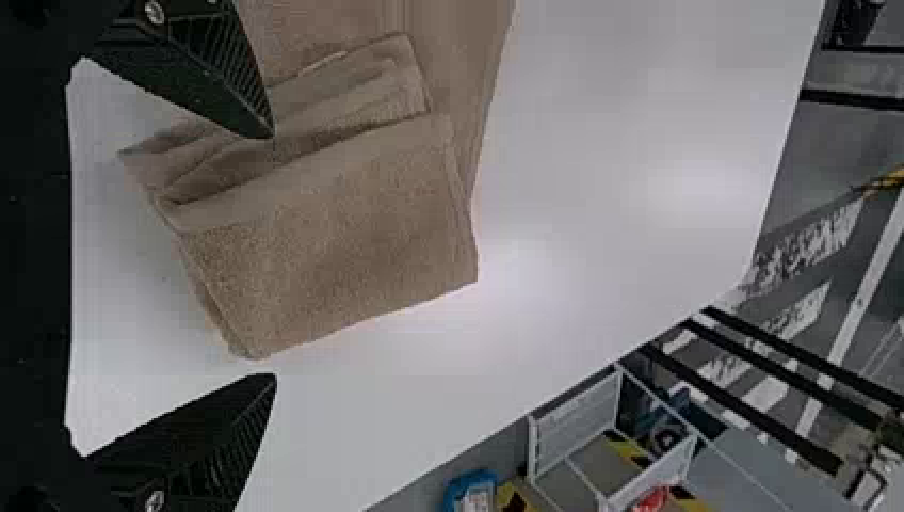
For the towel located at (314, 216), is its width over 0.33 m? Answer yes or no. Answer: No.
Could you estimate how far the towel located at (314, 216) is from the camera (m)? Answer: 0.263
